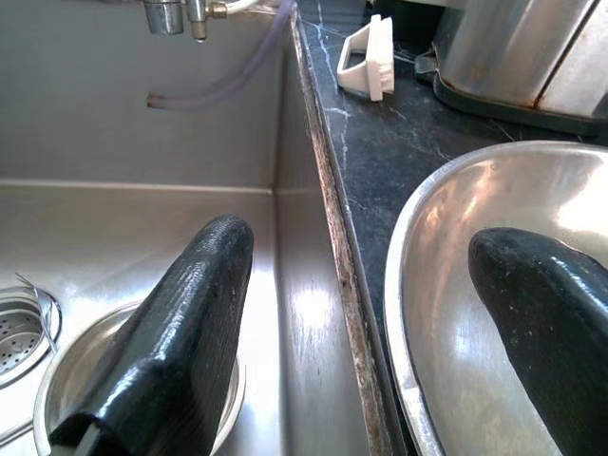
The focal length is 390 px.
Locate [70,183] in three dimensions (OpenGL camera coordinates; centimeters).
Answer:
(-29.4, 4.9, -47.5)

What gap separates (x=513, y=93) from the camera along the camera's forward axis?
0.23m

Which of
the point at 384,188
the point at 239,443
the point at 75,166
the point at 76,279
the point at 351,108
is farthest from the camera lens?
the point at 75,166

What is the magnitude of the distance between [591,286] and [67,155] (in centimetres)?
51.4

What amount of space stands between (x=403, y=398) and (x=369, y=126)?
162 millimetres

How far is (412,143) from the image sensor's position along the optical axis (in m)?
0.21

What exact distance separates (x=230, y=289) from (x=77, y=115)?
43.2 cm

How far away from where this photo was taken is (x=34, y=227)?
42.8 centimetres

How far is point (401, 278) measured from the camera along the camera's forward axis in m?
0.10

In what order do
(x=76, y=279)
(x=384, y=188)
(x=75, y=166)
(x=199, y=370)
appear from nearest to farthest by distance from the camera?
(x=199, y=370) → (x=384, y=188) → (x=76, y=279) → (x=75, y=166)

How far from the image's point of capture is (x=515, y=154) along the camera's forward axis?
0.431 ft

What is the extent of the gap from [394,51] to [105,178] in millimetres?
378

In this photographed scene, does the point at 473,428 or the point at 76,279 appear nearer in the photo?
the point at 473,428

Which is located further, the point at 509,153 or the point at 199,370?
the point at 509,153

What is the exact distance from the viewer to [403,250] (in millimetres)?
106

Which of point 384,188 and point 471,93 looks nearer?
point 384,188

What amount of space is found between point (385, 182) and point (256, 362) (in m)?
0.24

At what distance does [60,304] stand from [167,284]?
38.1 centimetres

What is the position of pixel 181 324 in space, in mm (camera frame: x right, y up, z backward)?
(-19, -16, -59)

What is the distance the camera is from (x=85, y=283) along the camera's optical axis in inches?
15.38

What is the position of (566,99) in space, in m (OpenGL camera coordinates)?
(0.158, 0.074, -0.226)

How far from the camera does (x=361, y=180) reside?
7.07 inches

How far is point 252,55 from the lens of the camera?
14.97 inches
